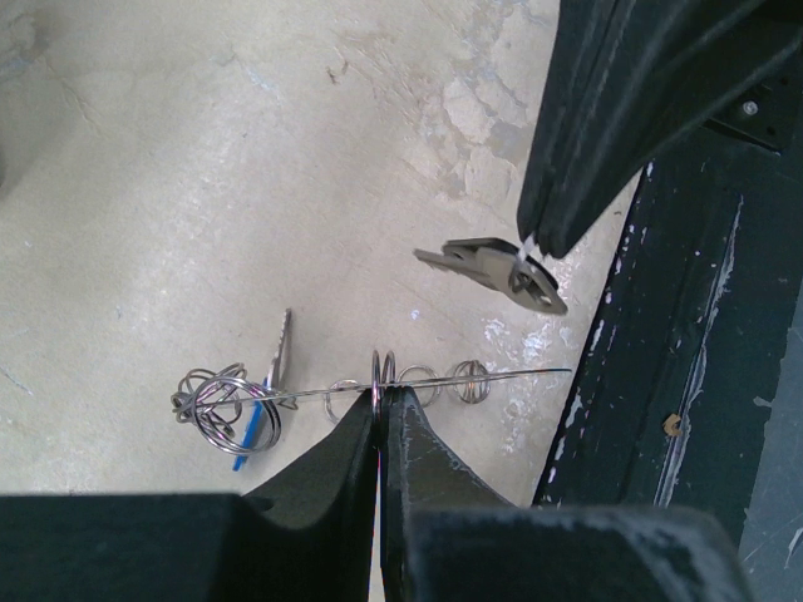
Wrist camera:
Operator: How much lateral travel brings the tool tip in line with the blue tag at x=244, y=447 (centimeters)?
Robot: left: 7.9 cm
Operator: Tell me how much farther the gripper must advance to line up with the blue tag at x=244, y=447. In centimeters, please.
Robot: 4.6 cm
